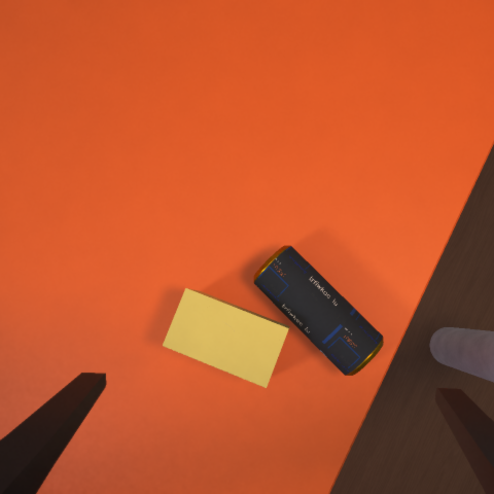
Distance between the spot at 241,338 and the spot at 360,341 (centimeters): 11
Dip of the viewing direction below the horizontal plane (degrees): 80
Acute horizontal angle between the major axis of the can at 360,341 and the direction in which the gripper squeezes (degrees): 43
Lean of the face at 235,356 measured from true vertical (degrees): 90
